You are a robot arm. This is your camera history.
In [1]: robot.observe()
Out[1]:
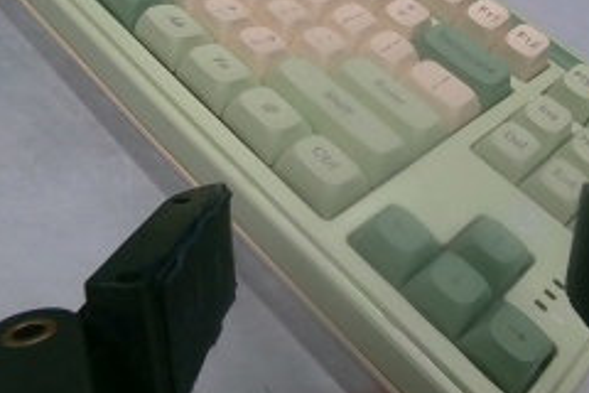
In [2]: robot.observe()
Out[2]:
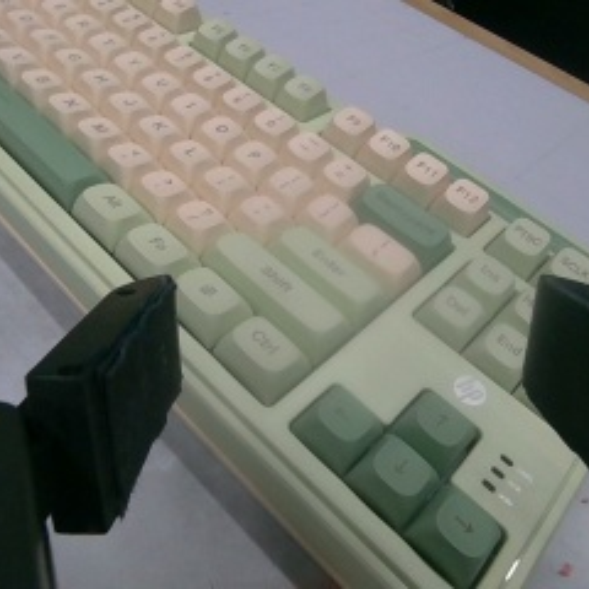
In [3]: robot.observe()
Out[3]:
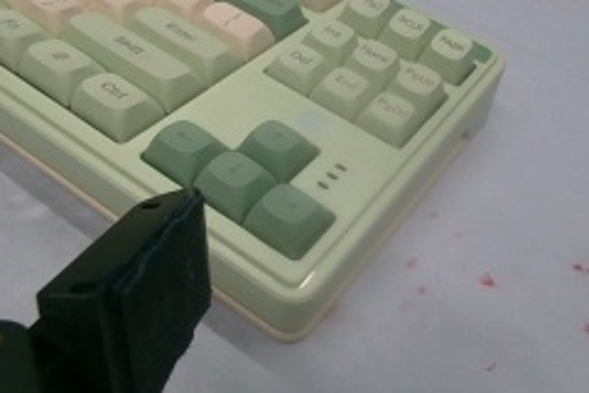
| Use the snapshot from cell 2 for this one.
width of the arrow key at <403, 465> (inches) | 0.6 |
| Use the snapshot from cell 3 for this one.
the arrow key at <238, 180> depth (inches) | 5.8 |
